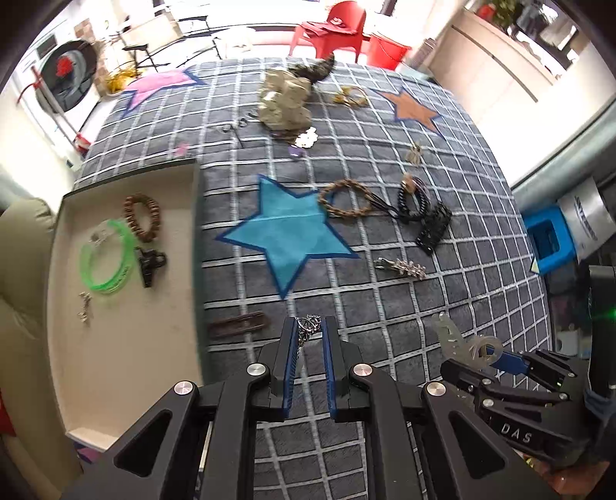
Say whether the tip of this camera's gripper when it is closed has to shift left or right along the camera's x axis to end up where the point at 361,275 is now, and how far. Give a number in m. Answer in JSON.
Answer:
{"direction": "right", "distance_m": 0.051}

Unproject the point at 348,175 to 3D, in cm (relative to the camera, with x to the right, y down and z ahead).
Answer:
(4.5, -10.4, 26.7)

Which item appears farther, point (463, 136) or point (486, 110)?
point (486, 110)

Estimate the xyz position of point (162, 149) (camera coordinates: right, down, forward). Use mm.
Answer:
(-195, -149, 242)

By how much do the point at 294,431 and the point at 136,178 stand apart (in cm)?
30.9

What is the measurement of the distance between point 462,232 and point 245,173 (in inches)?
11.32

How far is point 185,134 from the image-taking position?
25.4 centimetres

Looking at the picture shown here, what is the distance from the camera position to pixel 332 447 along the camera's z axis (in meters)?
0.179

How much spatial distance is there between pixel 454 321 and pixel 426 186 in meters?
0.181

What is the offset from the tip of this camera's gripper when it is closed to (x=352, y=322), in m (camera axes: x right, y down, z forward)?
(0.039, 0.021, 0.087)

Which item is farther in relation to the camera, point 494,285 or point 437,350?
point 494,285

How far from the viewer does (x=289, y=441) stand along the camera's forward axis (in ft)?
0.578

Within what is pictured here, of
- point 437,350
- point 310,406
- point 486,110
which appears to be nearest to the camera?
point 310,406

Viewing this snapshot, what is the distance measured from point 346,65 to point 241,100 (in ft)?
0.856

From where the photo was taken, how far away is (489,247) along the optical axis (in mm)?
279

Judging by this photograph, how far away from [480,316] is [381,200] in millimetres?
197

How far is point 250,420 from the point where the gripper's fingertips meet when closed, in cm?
7.8

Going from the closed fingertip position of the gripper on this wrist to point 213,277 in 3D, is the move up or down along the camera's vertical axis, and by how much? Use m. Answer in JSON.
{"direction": "up", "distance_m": 0.021}

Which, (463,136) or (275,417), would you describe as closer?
(275,417)

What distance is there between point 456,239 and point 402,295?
121mm

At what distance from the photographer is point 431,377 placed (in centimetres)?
21.4

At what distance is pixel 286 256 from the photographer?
8.94 inches

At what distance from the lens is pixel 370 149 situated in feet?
0.944

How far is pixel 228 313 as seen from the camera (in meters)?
0.203

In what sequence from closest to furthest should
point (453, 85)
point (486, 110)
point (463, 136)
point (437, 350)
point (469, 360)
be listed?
point (469, 360) → point (437, 350) → point (463, 136) → point (486, 110) → point (453, 85)

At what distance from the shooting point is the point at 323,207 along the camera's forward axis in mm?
249

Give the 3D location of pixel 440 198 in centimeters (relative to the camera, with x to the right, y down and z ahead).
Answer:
(17.8, -8.9, 28.4)
